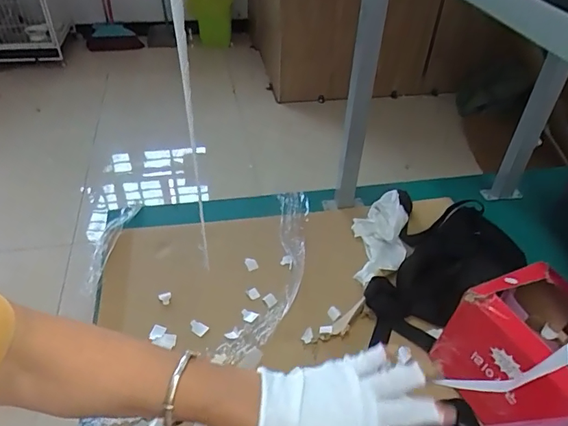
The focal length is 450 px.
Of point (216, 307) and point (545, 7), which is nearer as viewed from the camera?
point (545, 7)

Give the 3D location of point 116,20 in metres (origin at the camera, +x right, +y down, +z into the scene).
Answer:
(-0.953, -1.095, 2.567)

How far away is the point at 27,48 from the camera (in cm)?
237.0

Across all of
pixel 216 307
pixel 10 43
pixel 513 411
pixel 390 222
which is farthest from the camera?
pixel 10 43

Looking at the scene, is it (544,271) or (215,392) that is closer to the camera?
(215,392)

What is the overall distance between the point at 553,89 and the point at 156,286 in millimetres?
726

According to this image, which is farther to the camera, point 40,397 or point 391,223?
point 391,223

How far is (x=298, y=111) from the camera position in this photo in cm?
289.3

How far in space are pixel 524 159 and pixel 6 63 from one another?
2551 mm

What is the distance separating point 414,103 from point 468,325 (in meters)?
2.424

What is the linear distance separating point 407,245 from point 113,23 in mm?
2457

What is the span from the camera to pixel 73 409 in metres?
0.351

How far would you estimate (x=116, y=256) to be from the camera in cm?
78.6

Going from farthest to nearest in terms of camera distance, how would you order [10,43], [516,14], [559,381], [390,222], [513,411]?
[10,43]
[390,222]
[513,411]
[559,381]
[516,14]

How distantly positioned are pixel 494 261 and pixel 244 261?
394 millimetres

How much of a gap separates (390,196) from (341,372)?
44.4 cm

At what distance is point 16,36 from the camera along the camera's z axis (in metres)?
2.280

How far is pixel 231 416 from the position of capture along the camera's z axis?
1.156 ft

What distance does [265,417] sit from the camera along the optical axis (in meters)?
0.348

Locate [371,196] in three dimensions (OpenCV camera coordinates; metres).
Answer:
(0.170, -0.033, 0.885)

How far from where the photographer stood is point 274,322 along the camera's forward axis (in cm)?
66.0

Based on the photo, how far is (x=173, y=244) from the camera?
76.1 centimetres

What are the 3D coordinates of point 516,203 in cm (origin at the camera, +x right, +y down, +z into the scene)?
(45.0, -1.9, 87.8)
